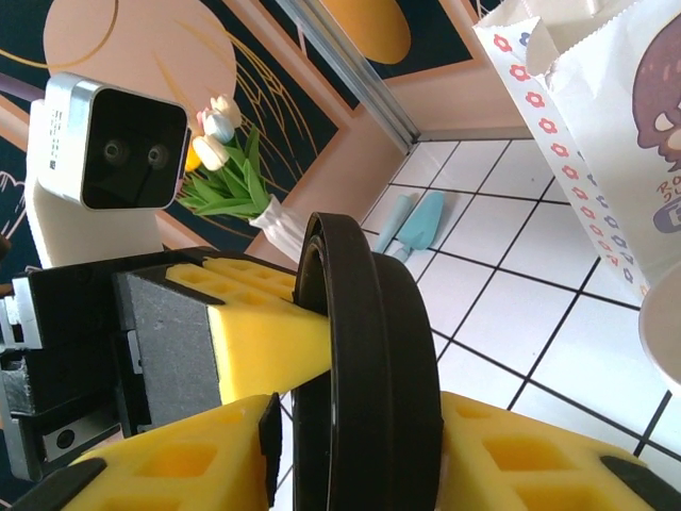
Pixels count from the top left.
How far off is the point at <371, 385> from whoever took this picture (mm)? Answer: 69 mm
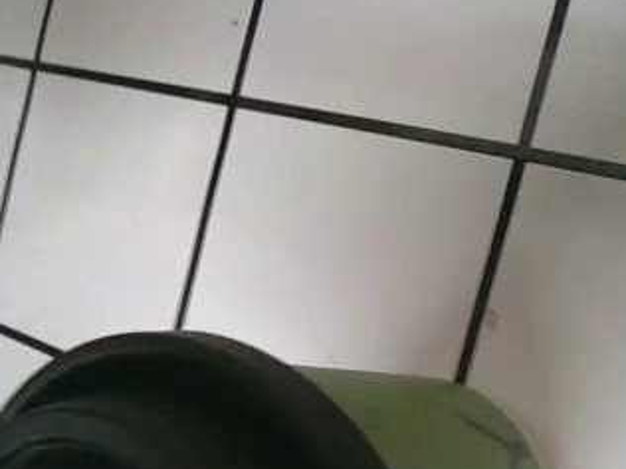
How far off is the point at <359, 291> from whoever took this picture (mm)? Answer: 225 mm
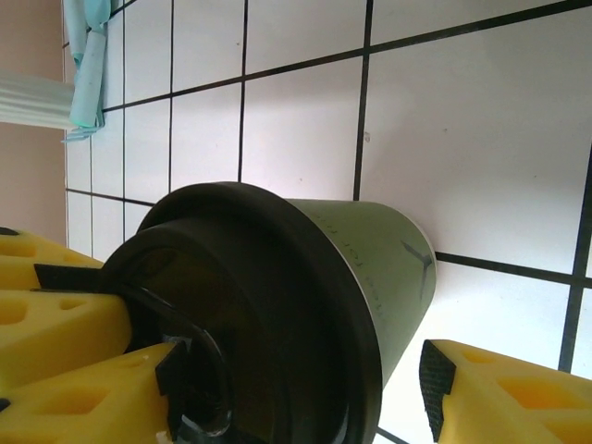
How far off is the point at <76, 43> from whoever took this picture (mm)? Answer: 427 mm
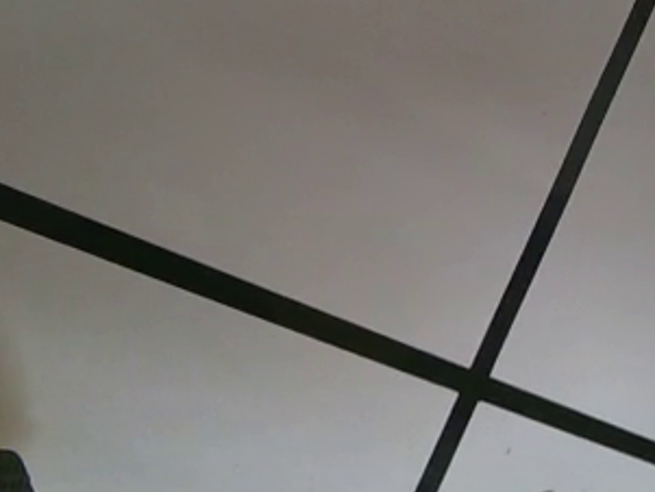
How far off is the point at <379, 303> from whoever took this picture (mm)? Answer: 124 mm
